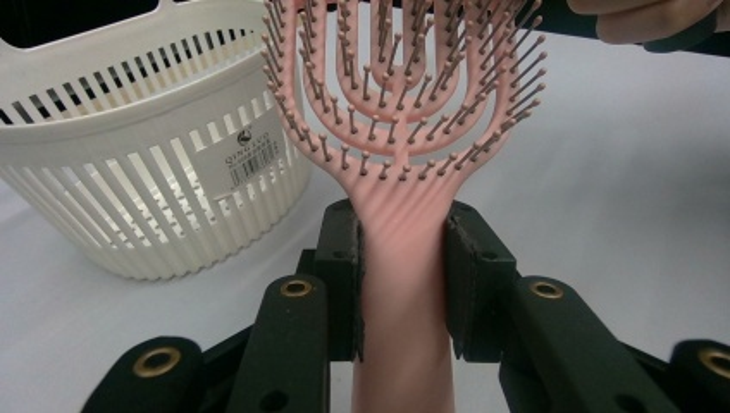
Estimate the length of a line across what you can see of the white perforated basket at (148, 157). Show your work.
Actual size ≈ 14.7 cm
Edge pixels: (117, 24), (181, 274)
Apparent size = √((181 − 117)² + (274 − 24)²) = 258 px
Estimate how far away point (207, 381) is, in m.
0.062
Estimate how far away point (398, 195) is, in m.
0.088
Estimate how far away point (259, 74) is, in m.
0.168
